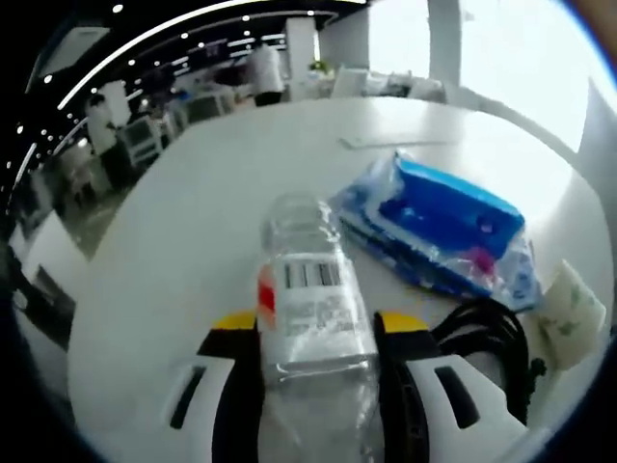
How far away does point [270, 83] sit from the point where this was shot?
Roughly 1.920 meters.
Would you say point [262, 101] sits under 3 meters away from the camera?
Yep.
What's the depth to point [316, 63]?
That's 2.540 meters.
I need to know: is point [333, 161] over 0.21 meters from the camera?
Yep.
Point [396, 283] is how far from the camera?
That's 0.144 meters.
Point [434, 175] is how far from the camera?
0.145 meters from the camera.
